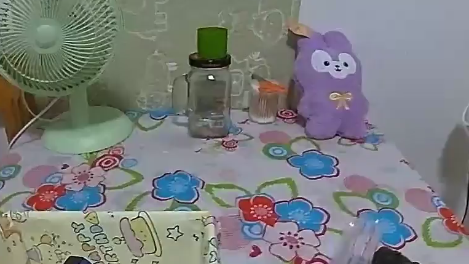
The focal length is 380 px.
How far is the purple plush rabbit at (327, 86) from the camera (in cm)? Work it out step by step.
True size ≈ 11.6 cm
Edges: (301, 89), (361, 83)
Size in pixels = √((361 − 301)² + (89 − 83)²) = 60 px
Distance = focal length × true size / size in pixels = 380 × 11.6 / 60 = 73.5 cm
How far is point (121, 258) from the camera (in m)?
0.324
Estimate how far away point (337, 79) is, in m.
0.674
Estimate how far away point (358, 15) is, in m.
0.736
